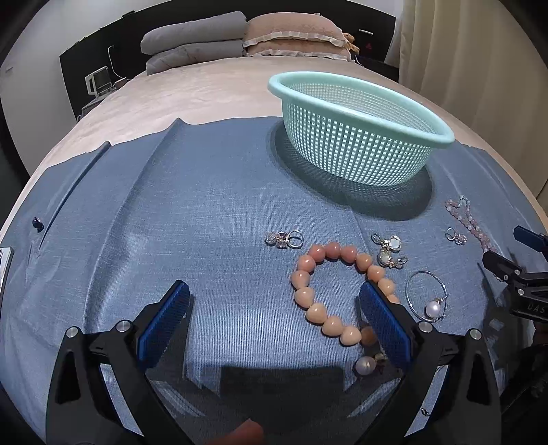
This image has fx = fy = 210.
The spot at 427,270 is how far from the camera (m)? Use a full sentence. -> Measured from the camera, the spot at 427,270 is 0.134 meters away.
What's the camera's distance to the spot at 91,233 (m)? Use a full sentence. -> From the look of it, the spot at 91,233 is 0.147 meters from the camera.
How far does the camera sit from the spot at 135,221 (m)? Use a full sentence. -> From the viewpoint of this photo, the spot at 135,221 is 0.150 meters away.
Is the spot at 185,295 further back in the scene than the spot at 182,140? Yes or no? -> No
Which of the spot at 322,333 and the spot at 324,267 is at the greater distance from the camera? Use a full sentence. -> Comparing the spot at 324,267 and the spot at 322,333, the more distant object is the spot at 324,267.
